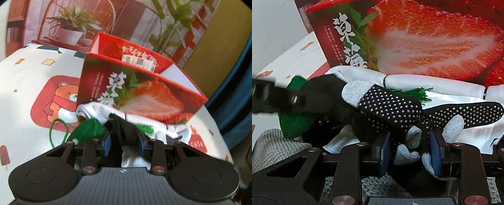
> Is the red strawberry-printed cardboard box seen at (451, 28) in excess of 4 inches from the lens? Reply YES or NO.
YES
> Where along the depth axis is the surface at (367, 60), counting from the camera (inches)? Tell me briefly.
11.2 inches.
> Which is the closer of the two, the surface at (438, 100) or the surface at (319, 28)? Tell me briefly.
Should be the surface at (438, 100).
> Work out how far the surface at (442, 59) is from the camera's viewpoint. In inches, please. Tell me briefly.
Estimated at 8.9 inches.
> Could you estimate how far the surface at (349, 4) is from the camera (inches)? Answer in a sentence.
Its depth is about 9.3 inches.
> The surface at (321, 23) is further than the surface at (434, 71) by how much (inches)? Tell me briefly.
Around 1.5 inches, I think.
